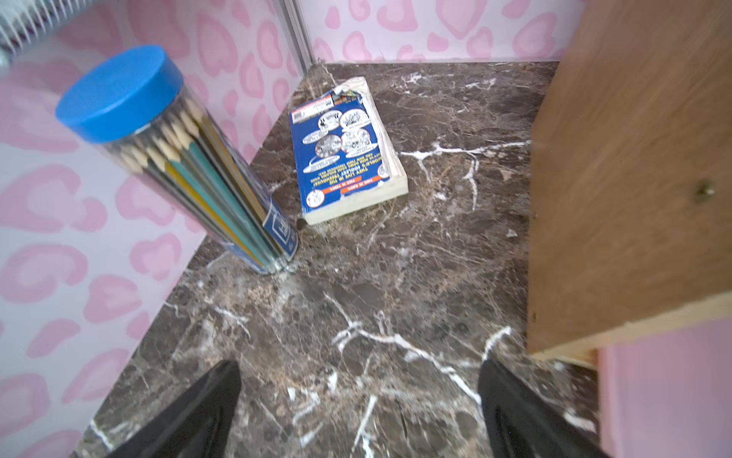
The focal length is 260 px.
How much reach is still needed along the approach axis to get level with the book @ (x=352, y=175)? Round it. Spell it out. Ten inches
